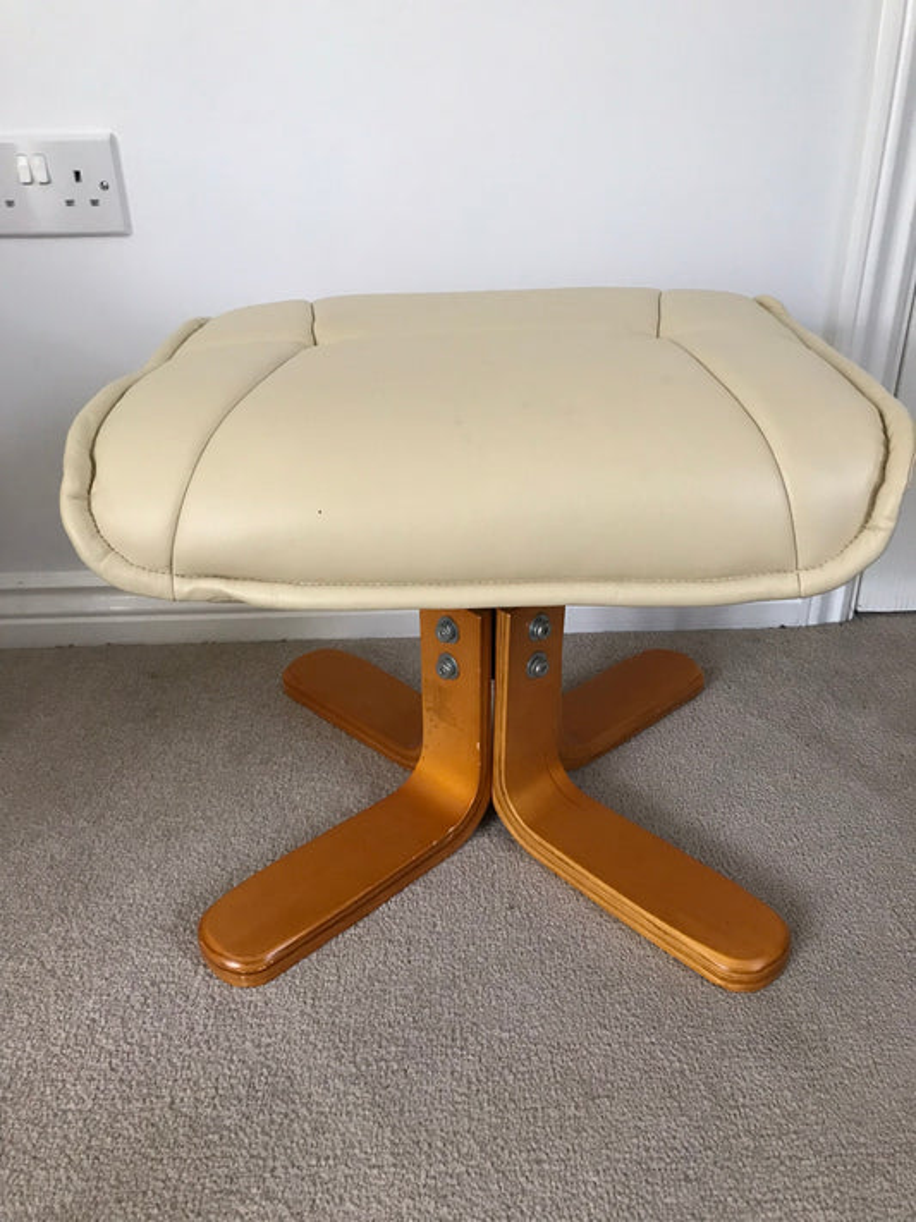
longest extent of the cream leather cushion at 488,454: 53 cm
